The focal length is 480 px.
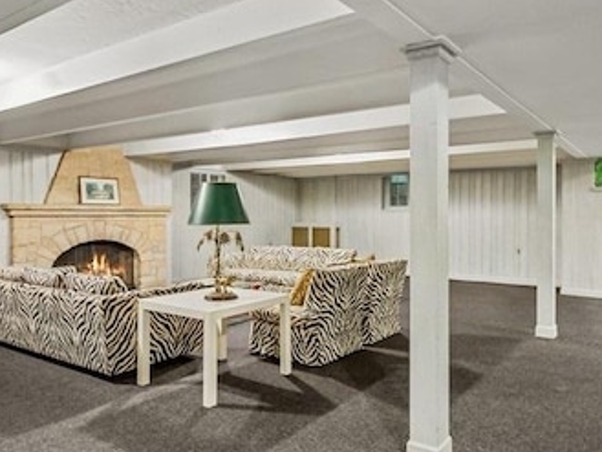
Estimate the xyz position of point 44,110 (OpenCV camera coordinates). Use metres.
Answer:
(-2.24, -1.03, 4.69)

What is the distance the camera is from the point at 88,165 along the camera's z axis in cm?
760

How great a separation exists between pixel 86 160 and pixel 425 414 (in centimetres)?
671

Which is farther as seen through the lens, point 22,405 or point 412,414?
point 22,405

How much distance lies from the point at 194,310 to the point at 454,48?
2.31m

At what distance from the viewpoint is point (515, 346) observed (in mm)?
4327

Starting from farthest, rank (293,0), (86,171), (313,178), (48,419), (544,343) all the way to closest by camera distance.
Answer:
1. (313,178)
2. (86,171)
3. (544,343)
4. (48,419)
5. (293,0)

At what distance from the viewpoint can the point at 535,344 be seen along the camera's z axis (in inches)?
172

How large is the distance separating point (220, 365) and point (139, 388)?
0.65 metres

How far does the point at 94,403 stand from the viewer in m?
3.35

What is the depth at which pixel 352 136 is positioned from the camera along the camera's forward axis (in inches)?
229

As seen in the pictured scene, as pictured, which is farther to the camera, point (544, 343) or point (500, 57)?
point (544, 343)

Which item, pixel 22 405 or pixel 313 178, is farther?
pixel 313 178

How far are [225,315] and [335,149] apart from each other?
14.4 feet

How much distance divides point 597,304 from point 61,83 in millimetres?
6652

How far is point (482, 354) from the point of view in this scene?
13.6ft

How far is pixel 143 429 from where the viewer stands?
2907 mm

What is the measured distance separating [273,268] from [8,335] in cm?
311

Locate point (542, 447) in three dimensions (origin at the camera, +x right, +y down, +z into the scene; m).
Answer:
(1.29, 1.18, 2.42)

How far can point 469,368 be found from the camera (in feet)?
12.3

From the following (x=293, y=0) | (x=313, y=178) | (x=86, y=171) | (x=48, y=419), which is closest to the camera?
(x=293, y=0)

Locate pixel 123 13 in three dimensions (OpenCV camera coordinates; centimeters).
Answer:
(-96, -118, 286)

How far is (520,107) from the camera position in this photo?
137 inches
